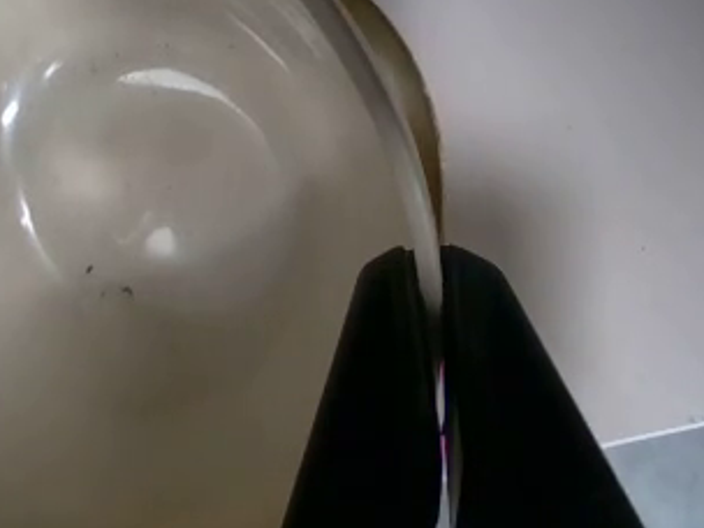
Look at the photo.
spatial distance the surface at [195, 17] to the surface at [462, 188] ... 7.7 centimetres.
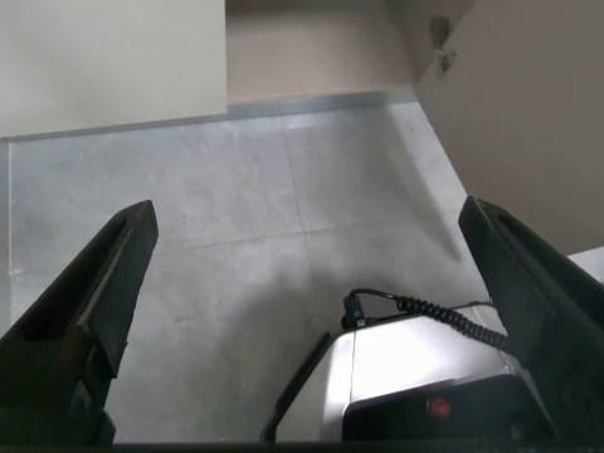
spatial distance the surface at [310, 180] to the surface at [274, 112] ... 16.6 centimetres.
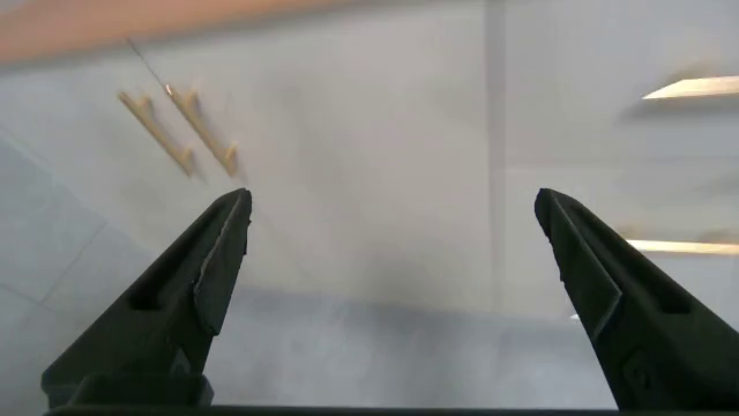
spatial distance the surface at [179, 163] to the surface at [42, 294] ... 47.1 centimetres.
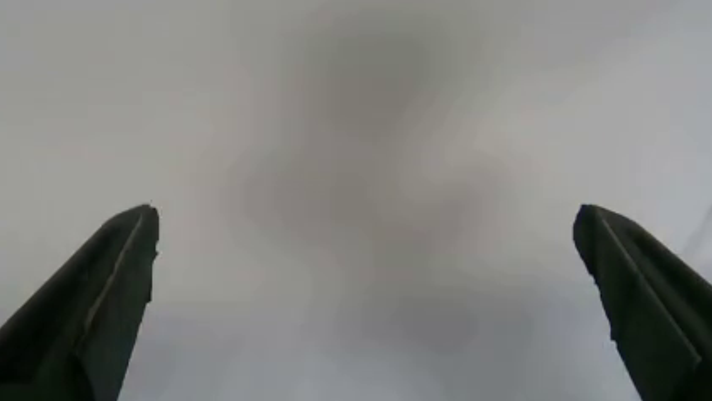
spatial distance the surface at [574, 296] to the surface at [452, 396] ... 17.7 centimetres.
